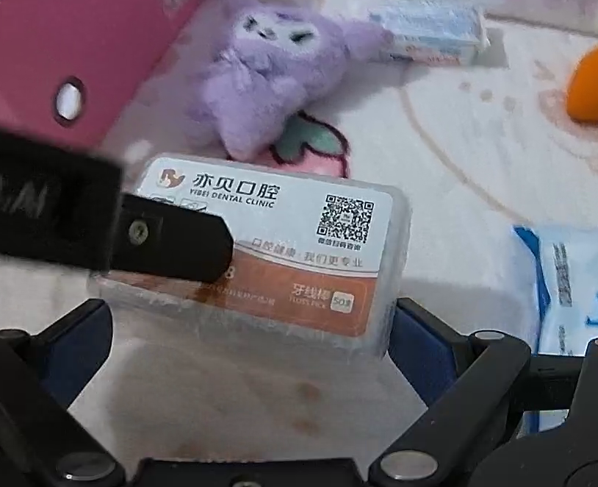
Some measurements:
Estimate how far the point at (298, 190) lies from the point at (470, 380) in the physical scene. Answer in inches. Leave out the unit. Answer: 3.0
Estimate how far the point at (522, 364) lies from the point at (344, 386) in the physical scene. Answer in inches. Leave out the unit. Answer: 4.5
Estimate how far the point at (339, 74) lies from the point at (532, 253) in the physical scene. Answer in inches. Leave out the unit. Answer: 5.1
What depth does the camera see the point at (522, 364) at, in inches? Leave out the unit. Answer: 3.5
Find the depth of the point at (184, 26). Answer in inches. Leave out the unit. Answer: 13.2
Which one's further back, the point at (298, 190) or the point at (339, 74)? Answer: point at (339, 74)
